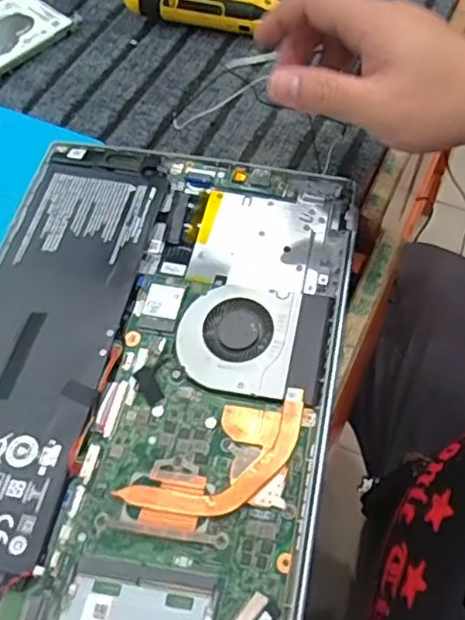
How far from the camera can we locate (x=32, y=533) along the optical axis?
33.4 cm

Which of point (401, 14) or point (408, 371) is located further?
point (408, 371)

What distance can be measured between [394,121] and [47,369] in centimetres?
24.0

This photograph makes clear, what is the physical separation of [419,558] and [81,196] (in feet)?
1.073

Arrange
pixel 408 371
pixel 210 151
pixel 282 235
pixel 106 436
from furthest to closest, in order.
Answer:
1. pixel 408 371
2. pixel 210 151
3. pixel 282 235
4. pixel 106 436

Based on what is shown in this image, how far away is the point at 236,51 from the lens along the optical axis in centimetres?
50.4

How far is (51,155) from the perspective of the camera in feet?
1.466

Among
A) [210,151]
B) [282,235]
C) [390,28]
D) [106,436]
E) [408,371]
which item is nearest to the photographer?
[390,28]

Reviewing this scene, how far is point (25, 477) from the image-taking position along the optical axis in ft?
1.134

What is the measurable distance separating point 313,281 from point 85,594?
20.9 cm

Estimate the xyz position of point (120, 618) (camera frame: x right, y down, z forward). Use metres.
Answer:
(-0.051, 0.146, 0.316)

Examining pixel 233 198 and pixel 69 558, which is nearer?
pixel 69 558

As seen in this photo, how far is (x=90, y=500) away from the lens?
34.0 centimetres

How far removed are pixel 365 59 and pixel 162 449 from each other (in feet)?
0.798

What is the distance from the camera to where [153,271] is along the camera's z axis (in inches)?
15.90

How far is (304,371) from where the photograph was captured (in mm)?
359

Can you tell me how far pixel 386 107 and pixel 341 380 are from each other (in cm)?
16.4

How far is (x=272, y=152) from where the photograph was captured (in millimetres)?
457

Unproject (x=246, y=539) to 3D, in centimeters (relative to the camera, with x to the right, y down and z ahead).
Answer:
(0.9, 11.6, 32.5)

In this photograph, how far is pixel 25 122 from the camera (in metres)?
0.474

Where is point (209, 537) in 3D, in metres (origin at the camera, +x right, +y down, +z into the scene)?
(-0.010, 0.114, 0.326)

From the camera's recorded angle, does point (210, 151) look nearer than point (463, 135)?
No

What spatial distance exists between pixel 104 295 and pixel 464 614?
0.278 m
